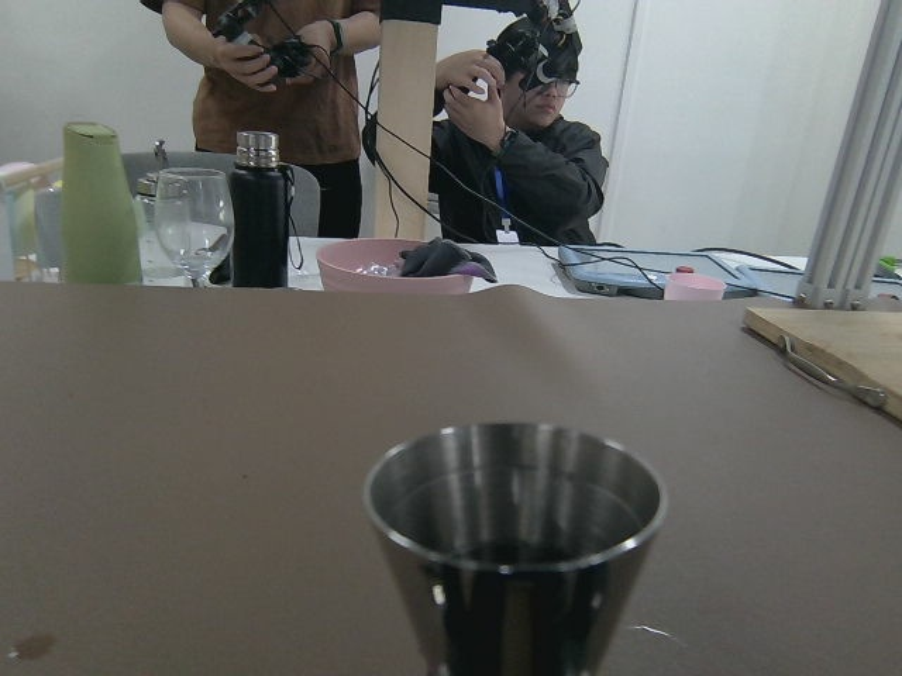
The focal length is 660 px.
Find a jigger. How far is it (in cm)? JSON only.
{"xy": [517, 527], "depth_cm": 11.6}
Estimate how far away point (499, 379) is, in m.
0.464
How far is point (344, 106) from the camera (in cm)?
152.3
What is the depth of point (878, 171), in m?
0.640
